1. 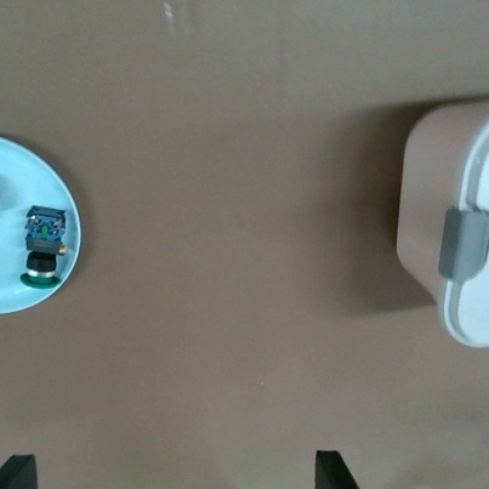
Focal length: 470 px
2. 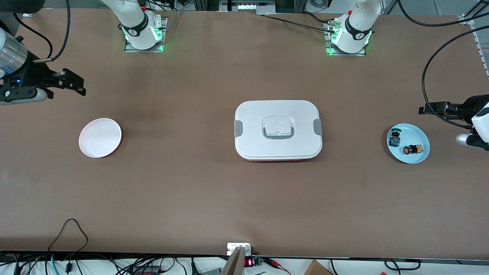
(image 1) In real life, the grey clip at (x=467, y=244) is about 6 cm long.
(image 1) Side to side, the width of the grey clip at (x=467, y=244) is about 4 cm.
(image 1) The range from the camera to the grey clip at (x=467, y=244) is 39 cm.
